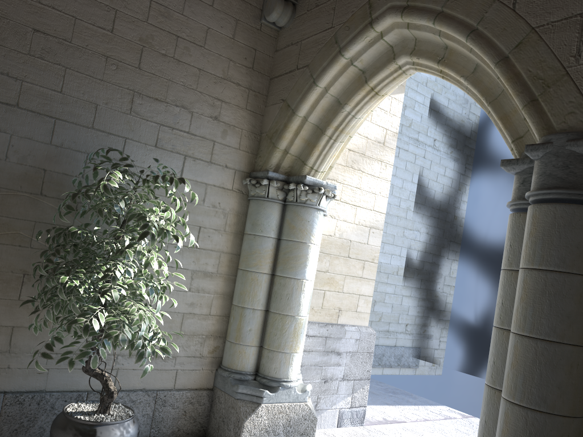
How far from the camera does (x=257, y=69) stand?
332 cm

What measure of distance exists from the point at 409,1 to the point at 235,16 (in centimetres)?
121

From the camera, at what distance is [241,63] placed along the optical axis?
10.6ft

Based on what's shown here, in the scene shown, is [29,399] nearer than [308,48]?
Yes

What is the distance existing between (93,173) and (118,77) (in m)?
0.57

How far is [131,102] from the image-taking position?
2835 mm

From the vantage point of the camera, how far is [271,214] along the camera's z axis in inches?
126

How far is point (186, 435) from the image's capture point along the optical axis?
3.14 meters

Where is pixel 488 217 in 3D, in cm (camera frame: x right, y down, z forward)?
(157, -19, 402)

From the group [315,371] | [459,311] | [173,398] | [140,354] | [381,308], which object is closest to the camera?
[140,354]

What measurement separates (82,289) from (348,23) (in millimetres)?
1981

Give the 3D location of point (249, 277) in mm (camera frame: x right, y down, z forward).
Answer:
(-267, 223, 3170)

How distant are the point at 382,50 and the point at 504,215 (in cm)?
184

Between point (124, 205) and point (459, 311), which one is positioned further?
point (459, 311)

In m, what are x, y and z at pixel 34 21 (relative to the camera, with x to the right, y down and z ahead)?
(-1.29, -1.10, 2.52)

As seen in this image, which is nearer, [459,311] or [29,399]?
[29,399]

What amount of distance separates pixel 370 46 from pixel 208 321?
1893 mm

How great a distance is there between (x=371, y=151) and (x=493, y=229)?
114 cm

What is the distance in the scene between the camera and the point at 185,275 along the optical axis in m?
3.09

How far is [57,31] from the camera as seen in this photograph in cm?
259

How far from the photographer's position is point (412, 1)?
2.45 m

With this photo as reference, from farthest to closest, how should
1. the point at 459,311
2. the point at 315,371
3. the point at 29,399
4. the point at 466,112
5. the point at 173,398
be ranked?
the point at 466,112 > the point at 459,311 > the point at 315,371 > the point at 173,398 > the point at 29,399

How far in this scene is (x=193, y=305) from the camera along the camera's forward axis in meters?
3.14
